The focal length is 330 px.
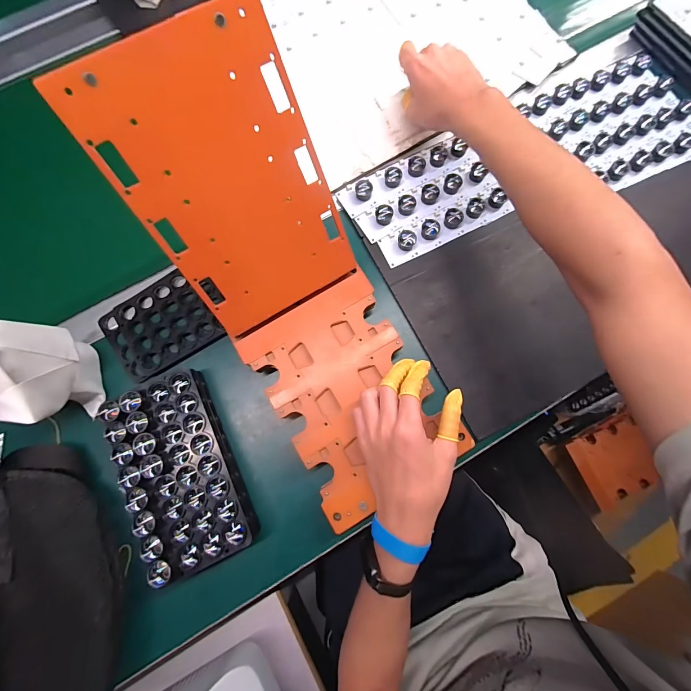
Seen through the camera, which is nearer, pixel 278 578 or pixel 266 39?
pixel 266 39

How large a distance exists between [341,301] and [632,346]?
0.26 metres

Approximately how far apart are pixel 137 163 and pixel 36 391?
0.23 metres

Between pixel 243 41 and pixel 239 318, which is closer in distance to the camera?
pixel 243 41

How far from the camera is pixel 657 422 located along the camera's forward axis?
0.743ft

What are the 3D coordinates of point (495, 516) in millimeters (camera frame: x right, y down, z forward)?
(226, 259, 504)

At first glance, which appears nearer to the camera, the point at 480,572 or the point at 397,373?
the point at 397,373

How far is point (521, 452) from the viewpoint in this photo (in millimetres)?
832

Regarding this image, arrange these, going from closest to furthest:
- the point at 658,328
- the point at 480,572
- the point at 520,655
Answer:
1. the point at 658,328
2. the point at 520,655
3. the point at 480,572

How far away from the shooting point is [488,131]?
34.6cm

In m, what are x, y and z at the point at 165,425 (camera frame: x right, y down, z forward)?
(-0.191, 0.085, 0.355)

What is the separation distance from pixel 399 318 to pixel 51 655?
0.48 m

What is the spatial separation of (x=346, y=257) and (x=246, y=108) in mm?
157

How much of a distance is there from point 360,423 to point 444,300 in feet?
0.63

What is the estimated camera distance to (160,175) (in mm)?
264

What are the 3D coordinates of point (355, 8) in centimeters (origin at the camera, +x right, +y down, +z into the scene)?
(1.6, -50.7, 50.2)

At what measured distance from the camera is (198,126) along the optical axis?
0.854 ft

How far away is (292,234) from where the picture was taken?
0.33 metres

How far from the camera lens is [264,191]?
302 mm

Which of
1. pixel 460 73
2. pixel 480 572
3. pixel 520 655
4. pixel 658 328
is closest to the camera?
pixel 658 328

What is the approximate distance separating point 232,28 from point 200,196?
0.12m

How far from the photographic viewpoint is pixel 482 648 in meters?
0.37

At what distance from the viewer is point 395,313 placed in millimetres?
414
